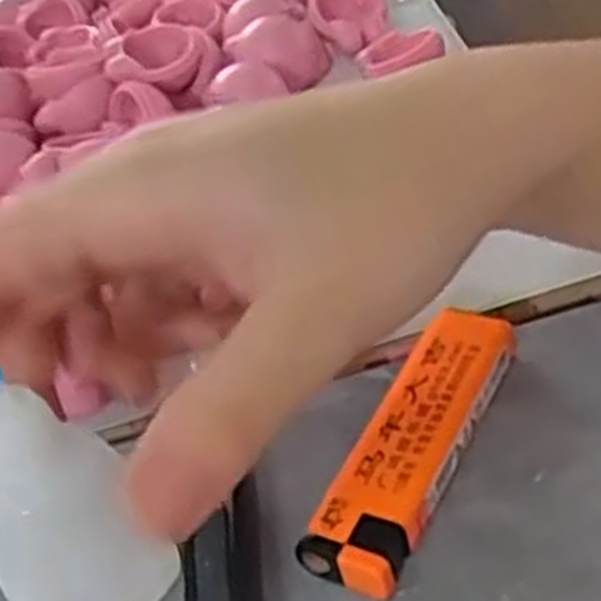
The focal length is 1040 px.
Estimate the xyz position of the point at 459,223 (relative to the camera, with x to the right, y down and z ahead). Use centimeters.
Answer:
(3.4, -1.6, 21.9)

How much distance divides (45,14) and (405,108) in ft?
0.856

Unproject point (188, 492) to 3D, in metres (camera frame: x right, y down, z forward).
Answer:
(-0.020, 0.035, 0.192)

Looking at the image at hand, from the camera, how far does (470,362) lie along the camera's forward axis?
0.258 metres

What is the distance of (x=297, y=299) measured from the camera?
0.669ft

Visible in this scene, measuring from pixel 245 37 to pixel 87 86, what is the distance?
2.31 inches

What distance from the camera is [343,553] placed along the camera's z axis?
0.738ft

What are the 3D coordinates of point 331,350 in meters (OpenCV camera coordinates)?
(0.006, 0.010, 0.206)

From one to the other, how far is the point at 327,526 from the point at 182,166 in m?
0.085

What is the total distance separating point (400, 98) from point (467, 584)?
0.107 meters

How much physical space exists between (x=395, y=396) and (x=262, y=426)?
6.3 cm

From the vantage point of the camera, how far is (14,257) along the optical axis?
21.2 centimetres

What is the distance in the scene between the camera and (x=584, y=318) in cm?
27.9

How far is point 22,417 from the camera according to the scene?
0.660ft

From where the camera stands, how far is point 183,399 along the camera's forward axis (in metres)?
0.195

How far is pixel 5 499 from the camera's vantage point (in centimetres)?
20.6

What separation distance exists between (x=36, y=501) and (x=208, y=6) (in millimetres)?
268

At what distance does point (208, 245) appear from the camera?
8.05 inches
